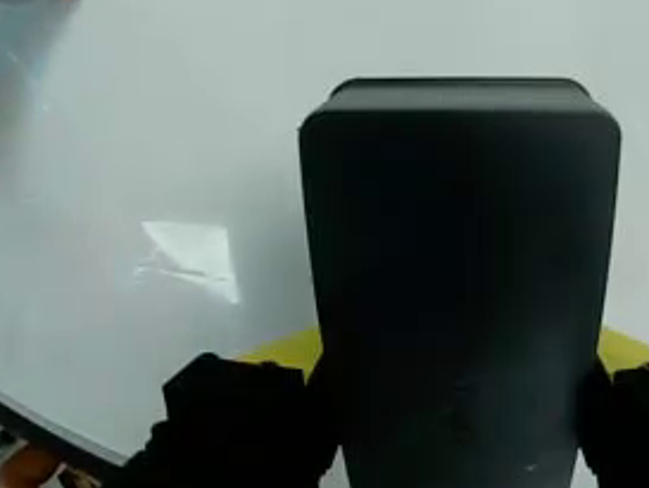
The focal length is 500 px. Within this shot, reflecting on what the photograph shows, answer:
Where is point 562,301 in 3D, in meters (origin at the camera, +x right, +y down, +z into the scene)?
(0.038, 0.011, 0.076)

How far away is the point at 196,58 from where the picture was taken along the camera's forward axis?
18.2 centimetres

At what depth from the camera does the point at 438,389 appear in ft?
0.28

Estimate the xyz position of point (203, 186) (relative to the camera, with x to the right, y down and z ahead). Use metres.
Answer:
(-0.050, -0.021, 0.200)

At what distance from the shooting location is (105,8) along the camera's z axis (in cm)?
19.2

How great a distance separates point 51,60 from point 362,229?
217 mm

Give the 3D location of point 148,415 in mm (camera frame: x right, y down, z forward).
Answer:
(-109, 105, 277)

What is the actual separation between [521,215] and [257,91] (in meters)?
0.13

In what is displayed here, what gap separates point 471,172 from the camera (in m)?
0.07

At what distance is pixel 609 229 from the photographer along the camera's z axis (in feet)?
0.23

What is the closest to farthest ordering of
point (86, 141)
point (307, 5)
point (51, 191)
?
point (307, 5) → point (86, 141) → point (51, 191)

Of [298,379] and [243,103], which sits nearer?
[298,379]

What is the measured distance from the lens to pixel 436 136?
2.76 inches

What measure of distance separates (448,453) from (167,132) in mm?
162

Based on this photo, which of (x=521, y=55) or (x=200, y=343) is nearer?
(x=521, y=55)

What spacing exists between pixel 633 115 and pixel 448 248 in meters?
0.10

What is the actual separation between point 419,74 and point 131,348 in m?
0.21

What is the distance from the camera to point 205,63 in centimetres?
18.1

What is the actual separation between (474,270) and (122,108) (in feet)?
0.59

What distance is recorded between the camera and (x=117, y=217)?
22.6 centimetres

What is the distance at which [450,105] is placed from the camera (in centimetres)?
6.9

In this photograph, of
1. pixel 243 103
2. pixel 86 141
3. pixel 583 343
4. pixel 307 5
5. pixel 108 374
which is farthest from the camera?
pixel 108 374

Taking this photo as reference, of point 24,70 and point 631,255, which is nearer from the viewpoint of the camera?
point 631,255
